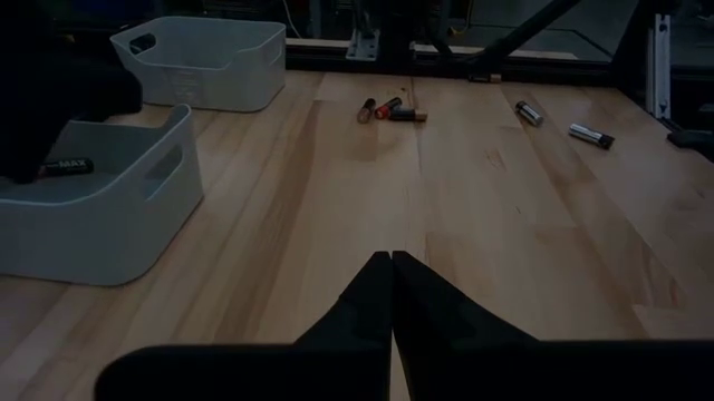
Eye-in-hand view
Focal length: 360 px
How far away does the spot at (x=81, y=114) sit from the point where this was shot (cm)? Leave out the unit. 20.7
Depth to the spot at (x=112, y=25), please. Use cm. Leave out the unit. 198.0
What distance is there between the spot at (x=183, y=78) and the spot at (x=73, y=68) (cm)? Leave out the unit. 26.4
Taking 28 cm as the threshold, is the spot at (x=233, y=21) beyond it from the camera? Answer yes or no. Yes.
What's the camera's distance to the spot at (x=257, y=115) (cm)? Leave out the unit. 46.4
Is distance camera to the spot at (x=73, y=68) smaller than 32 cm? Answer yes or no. Yes.
